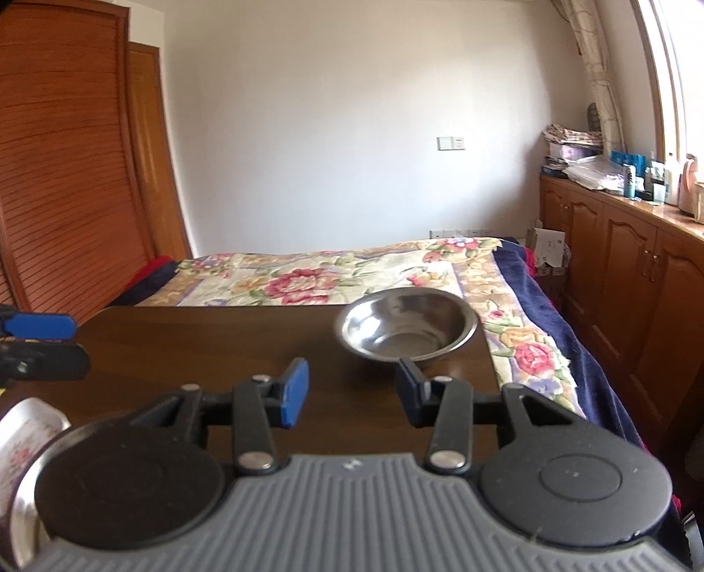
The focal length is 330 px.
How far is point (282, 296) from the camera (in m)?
1.05
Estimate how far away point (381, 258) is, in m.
1.24
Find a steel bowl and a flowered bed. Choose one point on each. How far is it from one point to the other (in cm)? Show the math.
Steel bowl: at (407, 330), depth ≈ 32.2 cm
Flowered bed: at (308, 273), depth ≈ 120.3 cm
Offset in the image plane ≈ 25.0 cm
Depth offset = 120.3 - 32.2 = 88.1 cm
Total distance = sqrt(offset in the image plane^2 + depth offset^2) = sqrt(25.0^2 + 88.1^2) = 91.6 cm
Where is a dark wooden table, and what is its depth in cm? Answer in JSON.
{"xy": [185, 348], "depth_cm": 34.4}
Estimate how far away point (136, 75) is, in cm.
141.3
